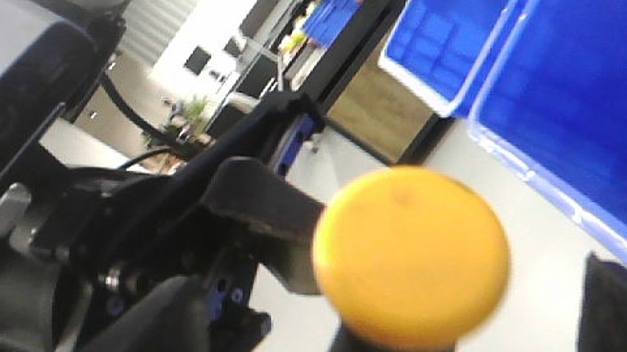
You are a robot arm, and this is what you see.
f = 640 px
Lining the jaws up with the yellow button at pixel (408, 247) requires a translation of 0.2cm right and 0.9cm up.
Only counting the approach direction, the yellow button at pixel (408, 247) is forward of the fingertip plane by 0.9cm.
